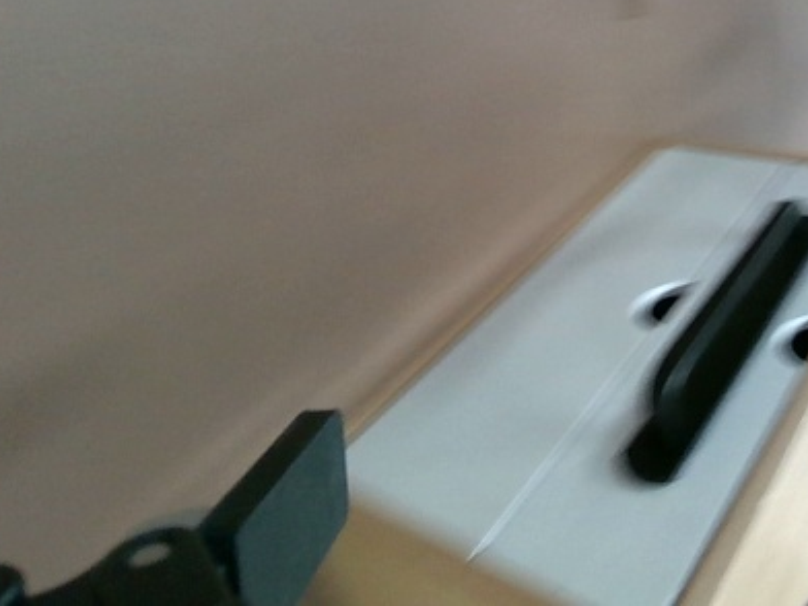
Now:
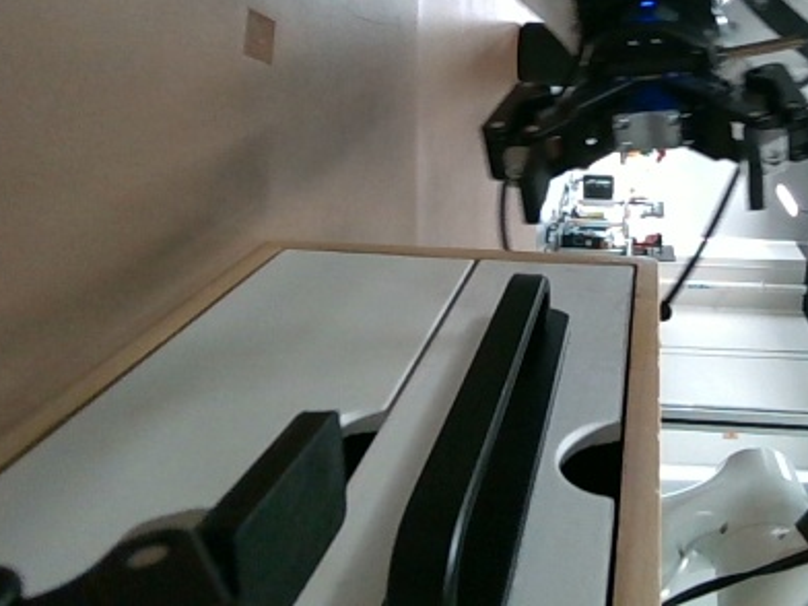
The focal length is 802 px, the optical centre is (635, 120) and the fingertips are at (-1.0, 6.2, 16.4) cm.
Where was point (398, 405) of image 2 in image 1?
[695, 279]
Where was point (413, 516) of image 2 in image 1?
[668, 357]
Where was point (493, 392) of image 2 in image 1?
[735, 288]
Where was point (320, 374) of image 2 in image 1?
[659, 250]
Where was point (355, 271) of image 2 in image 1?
[700, 170]
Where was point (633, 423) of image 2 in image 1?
out of view
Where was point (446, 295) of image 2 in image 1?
[750, 195]
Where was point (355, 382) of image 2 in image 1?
[675, 259]
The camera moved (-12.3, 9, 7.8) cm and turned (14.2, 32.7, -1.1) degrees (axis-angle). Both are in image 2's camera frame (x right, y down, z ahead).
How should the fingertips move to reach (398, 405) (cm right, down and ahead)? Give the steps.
Match in image 1: (695, 279)
Lens distortion: small
Corrected for the turn = (695, 279) rotated by (-14.2, -32.7, 1.1) degrees = (173, 544)
Shift in x = 173 − 398 = -225 px
Pixels from centre = 173 − 635 = -462 px
Depth = (focal length × move right − pixels from centre × move ahead) ÷ shift = (802 × (-12.3) − (-462) × 7.8) ÷ (-225) = (-9864.6 − (-3603.6)) ÷ (-225) = -6261 ÷ (-225) = 27.8 cm
Right of the camera = (x − centre x) × depth ÷ focal length = (398 − 635) × 27.8 ÷ 802 = -8.2 cm
Down from the camera = (y − centre y) × depth ÷ focal length = (405 − 120) × 27.8 ÷ 802 = 9.9 cm
From the fingertips = (right, down, depth) − fingertips = (-8.2, 9.9, 27.8) − (-1.0, 6.2, 16.4) = (-7.2, 3.7, 11.4) cm
Would closing now pinch that exact spot? no
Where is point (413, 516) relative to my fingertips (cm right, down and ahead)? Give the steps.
Match in image 1: (668, 357)
Lens distortion: small
Corrected for the turn = (668, 357) rotated by (-14.2, -32.7, 1.1) degrees = (124, 663)
Shift in x = 124 − 413 = -289 px
Pixels from centre = 124 − 635 = -511 px
Depth = (focal length × move right − pixels from centre × move ahead) ÷ shift = (802 × (-12.3) − (-511) × 7.8) ÷ (-289) = (-9864.6 − (-3985.8)) ÷ (-289) = -5878.8 ÷ (-289) = 20.3 cm
Right of the camera = (x − centre x) × depth ÷ focal length = (413 − 635) × 20.3 ÷ 802 = -5.6 cm
Down from the camera = (y − centre y) × depth ÷ focal length = (516 − 120) × 20.3 ÷ 802 = 10.0 cm
From the fingertips = (right, down, depth) − fingertips = (-5.6, 10.0, 20.3) − (-1.0, 6.2, 16.4) = (-4.6, 3.8, 3.9) cm
Would closing now pinch that exact spot? no
